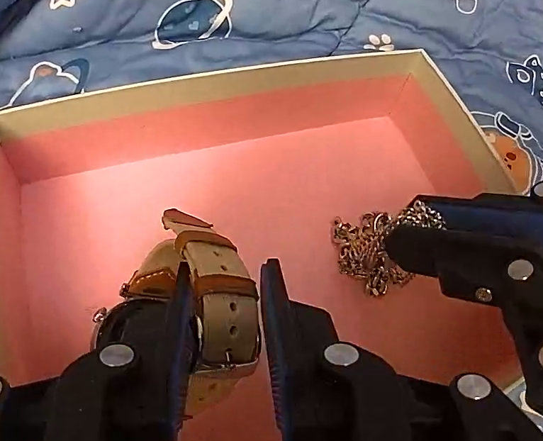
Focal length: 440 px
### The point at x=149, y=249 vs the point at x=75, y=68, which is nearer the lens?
point at x=149, y=249

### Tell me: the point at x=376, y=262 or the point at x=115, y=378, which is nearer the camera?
point at x=115, y=378

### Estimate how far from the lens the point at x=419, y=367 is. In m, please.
0.169

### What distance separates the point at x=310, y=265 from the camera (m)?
0.182

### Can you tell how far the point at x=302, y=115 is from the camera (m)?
0.204

